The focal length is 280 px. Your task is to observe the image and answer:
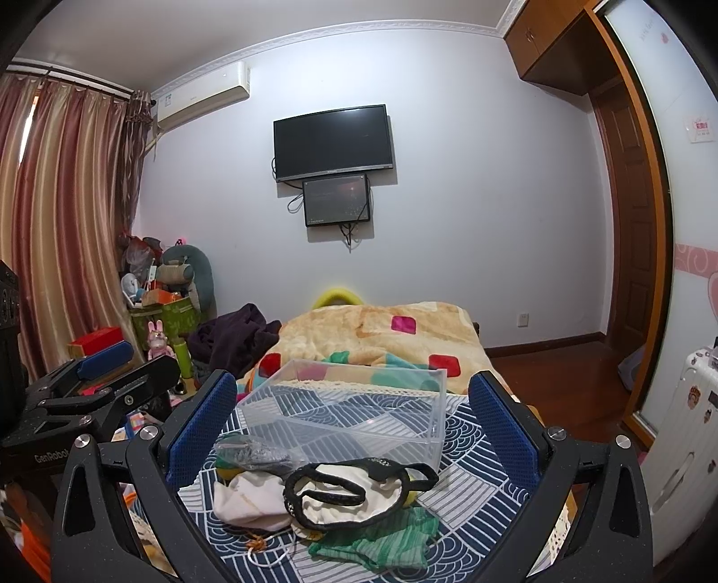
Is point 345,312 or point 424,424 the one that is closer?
point 424,424

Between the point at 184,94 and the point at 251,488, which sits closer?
the point at 251,488

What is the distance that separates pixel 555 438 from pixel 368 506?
19.7 centimetres

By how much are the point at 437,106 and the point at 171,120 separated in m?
2.006

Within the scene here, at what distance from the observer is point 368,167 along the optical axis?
1.495m

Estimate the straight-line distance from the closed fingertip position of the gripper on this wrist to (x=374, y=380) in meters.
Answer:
0.379

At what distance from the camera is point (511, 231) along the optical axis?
5.035 feet

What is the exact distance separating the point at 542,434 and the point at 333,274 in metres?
1.686

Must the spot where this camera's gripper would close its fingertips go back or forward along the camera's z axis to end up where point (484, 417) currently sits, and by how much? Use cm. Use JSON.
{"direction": "back", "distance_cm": 3.2}

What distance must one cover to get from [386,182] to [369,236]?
0.351m

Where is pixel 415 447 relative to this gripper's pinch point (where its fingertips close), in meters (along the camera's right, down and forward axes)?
(0.064, 0.114, 0.116)

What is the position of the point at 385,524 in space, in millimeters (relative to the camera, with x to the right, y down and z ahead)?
(32, 205, 187)

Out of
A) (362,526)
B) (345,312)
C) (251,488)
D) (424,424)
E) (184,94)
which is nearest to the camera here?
(362,526)

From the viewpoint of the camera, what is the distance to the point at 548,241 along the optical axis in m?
1.510

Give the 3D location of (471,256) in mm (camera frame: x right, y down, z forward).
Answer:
(756, -259, 1607)

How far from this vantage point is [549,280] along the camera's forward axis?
1.568 meters

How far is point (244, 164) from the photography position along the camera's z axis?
162.8cm

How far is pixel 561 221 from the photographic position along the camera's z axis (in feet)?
4.794

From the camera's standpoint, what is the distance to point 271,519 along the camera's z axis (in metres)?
0.192

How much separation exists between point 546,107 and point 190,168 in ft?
8.830

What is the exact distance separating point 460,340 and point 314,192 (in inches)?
46.83

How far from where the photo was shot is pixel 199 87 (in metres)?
1.383

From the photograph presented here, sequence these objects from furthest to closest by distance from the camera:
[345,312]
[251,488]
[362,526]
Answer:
[345,312], [251,488], [362,526]

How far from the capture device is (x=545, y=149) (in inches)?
53.54

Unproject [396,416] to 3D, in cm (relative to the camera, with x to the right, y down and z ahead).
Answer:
(7.0, 18.0, 39.3)

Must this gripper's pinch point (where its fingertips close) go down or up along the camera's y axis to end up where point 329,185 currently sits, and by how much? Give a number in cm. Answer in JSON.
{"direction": "up", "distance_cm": 69.6}
